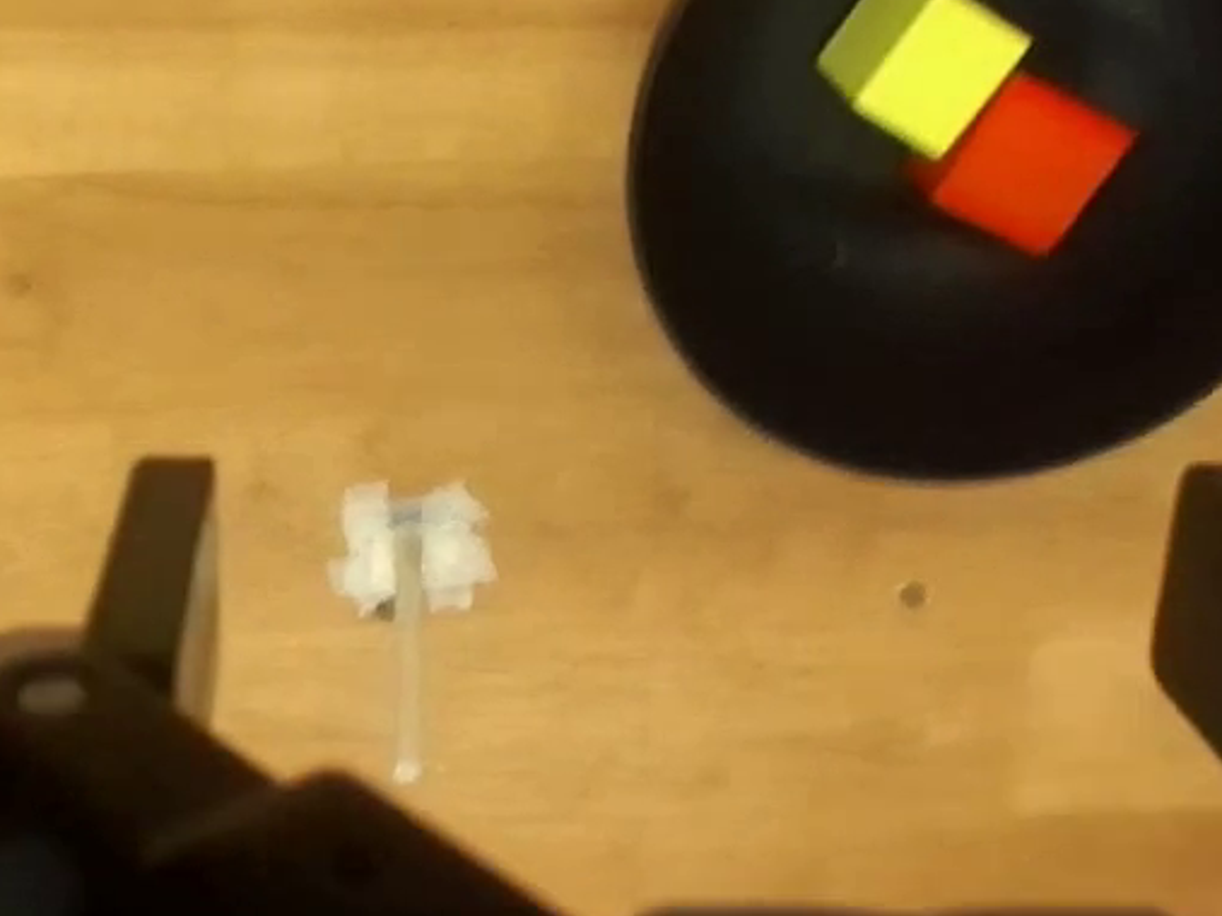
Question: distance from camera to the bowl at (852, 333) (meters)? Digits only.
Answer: 0.472

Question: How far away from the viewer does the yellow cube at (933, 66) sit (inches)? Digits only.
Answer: 16.9

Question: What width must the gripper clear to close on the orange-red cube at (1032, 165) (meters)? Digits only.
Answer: 0.037

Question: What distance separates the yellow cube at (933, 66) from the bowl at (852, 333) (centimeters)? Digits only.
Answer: 7.9

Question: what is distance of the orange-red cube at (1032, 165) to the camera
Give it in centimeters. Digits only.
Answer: 43.9

